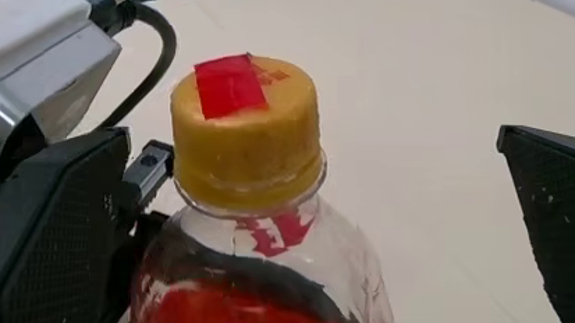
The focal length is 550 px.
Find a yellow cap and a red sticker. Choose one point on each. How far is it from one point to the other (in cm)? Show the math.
Yellow cap: pixel (247, 160), depth: about 9.2 cm
Red sticker: pixel (229, 85), depth: about 9.4 cm
Difference in the image plane: about 1.3 cm
Depth difference = 9.4 - 9.2 = 0.2 cm
Total distance = sqrt(difference in the image plane^2 + depth difference^2) = sqrt(1.3^2 + 0.2^2) = 1.3 cm
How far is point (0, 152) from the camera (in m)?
0.112
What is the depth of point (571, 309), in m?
0.080
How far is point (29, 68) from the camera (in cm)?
11.7
